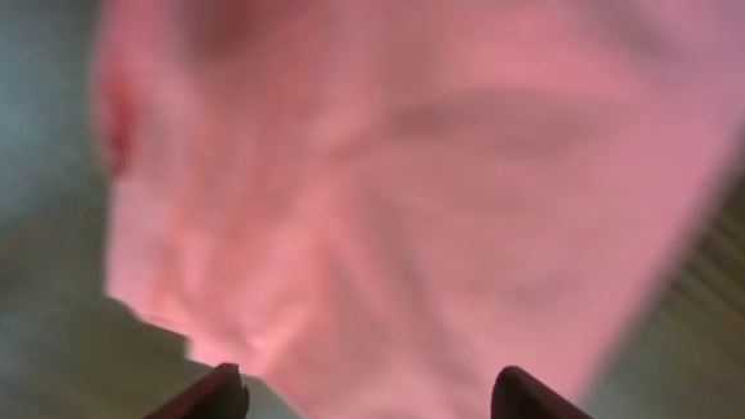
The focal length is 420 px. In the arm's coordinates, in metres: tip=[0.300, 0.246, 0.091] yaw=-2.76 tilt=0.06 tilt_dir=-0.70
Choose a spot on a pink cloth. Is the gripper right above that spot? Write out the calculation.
Pink cloth: pixel (420, 175)
Going straight down, the gripper lands at: (374, 227)
Error right in the image ≈ 0.020 m
Error up in the image ≈ 0.023 m
Image right, in the arm's axes = (cos(yaw), sin(yaw)) = (cos(-2.76), sin(-2.76)) = (-0.928, -0.372)
Image up, in the arm's axes = (-sin(yaw), cos(yaw)) = (0.372, -0.928)
Move = error right × image right + error up × image up = 0.020 × (-0.928, -0.372) + 0.023 × (0.372, -0.928) = (-0.010, -0.029) m
New position = tip + move = (0.300, 0.246) + (-0.010, -0.029) = (0.290, 0.217) m
Distance to move = √((-0.010)² + (-0.029)²) = 0.031 m
Lined up (within 0.02 m)? 0.031 ≥ 0.02, so no
